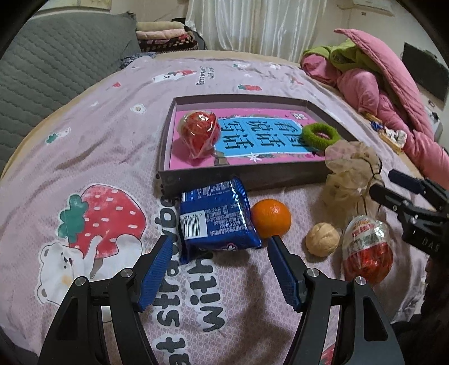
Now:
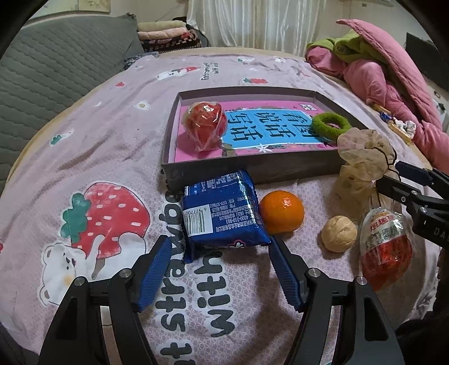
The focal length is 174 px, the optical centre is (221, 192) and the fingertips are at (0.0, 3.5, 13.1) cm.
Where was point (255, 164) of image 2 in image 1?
[246, 172]
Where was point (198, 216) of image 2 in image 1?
[194, 221]
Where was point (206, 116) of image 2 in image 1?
[201, 125]
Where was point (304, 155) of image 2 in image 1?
[293, 165]
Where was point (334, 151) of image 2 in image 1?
[321, 162]
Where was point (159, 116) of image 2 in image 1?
[155, 120]
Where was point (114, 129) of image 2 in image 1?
[111, 131]
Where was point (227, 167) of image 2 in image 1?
[220, 175]
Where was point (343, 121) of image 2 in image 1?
[332, 132]
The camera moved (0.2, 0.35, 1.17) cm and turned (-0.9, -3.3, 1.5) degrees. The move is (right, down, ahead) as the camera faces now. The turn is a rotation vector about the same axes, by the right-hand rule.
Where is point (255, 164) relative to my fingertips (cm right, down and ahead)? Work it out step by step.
Same point in image 1: (246, 172)
Lens distortion: small
Corrected for the turn = (246, 172) rotated by (0.9, 3.3, -1.5) degrees = (256, 168)
Disparity in y = 168 - 164 = 4 px, too small to triangulate
Depth: about 14.9 cm
Right of the camera = (x - centre x) * depth / focal length = (255 - 221) * 14.9 / 174 = 2.9 cm
Down from the camera = (y - centre y) * depth / focal length = (164 - 192) * 14.9 / 174 = -2.4 cm
From the fingertips = (right, down, depth) - fingertips = (2.9, -2.4, 14.9) - (0.0, 3.5, 13.1) = (2.9, -5.9, 1.8) cm
If I closed now, would that point be between the fingertips? no
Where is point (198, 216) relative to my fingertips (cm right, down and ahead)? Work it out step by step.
Same point in image 1: (194, 221)
Lens distortion: small
Corrected for the turn = (194, 221) rotated by (0.9, 3.3, -1.5) degrees = (205, 219)
Disparity in x = 205 - 198 = 7 px, too small to triangulate
Depth: about 12.4 cm
Right of the camera = (x - centre x) * depth / focal length = (198 - 221) * 12.4 / 174 = -1.6 cm
Down from the camera = (y - centre y) * depth / focal length = (216 - 192) * 12.4 / 174 = 1.7 cm
From the fingertips = (right, down, depth) - fingertips = (-1.6, 1.7, 12.4) - (0.0, 3.5, 13.1) = (-1.6, -1.8, -0.7) cm
If I closed now, would that point be between the fingertips? no
